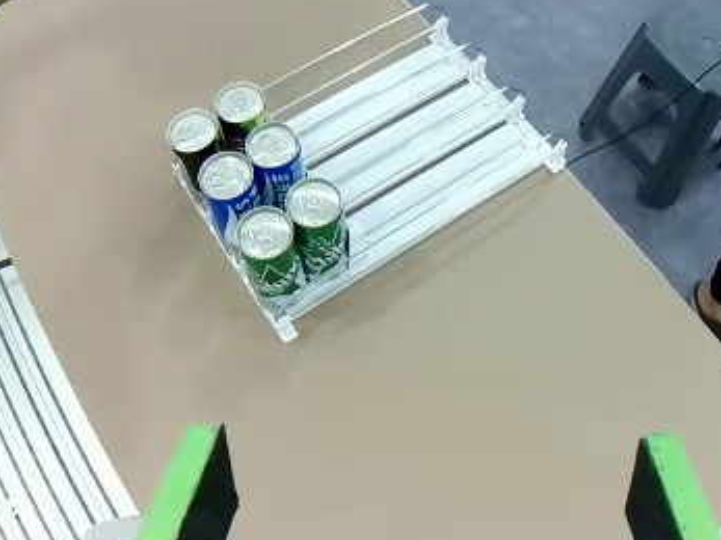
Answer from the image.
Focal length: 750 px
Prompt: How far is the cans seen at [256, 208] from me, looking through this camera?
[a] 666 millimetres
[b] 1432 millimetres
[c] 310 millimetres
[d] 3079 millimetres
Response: a

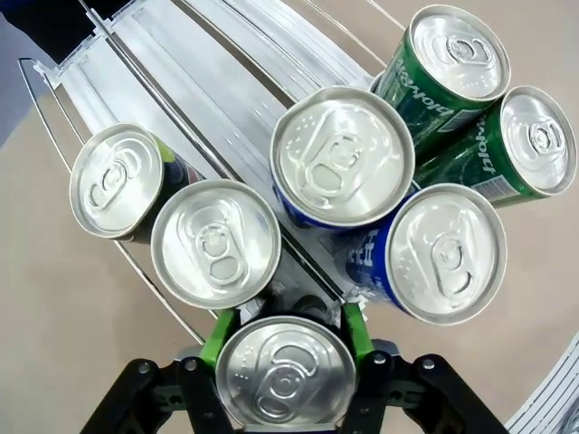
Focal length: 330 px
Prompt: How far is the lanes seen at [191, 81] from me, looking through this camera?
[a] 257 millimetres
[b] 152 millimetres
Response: a

